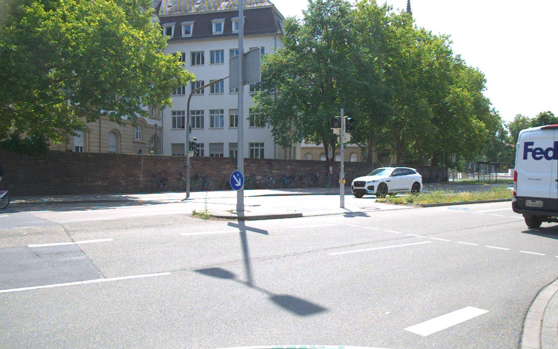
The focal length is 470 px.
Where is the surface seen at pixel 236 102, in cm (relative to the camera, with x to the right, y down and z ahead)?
(-508, -710, 5055)

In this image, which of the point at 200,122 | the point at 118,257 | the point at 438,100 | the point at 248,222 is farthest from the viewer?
the point at 200,122

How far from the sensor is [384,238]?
10389mm

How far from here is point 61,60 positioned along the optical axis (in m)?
20.9

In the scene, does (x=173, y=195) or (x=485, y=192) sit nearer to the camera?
(x=485, y=192)

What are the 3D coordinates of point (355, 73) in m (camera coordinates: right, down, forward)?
(5.95, -7.71, 38.57)

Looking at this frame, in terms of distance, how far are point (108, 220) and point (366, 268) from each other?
8.00 meters

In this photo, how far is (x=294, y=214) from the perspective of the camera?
14.1 meters

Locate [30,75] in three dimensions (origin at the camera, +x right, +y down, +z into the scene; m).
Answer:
(-11.67, -4.22, 21.59)

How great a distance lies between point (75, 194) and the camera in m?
26.7

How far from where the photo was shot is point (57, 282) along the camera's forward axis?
6.09 metres

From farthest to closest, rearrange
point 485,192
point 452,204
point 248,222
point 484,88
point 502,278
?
1. point 484,88
2. point 485,192
3. point 452,204
4. point 248,222
5. point 502,278

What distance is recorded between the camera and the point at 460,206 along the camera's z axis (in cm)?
1869

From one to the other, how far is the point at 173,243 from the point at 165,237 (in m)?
0.85

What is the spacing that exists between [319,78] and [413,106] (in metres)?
9.91

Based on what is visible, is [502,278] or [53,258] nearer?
[502,278]

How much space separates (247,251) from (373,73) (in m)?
36.3

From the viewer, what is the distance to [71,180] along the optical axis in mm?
26499

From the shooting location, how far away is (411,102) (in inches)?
1728

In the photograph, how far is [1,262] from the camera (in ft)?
23.8

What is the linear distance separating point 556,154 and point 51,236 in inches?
453

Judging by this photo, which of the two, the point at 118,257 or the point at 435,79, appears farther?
the point at 435,79

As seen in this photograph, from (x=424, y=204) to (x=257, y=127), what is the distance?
33.5 metres
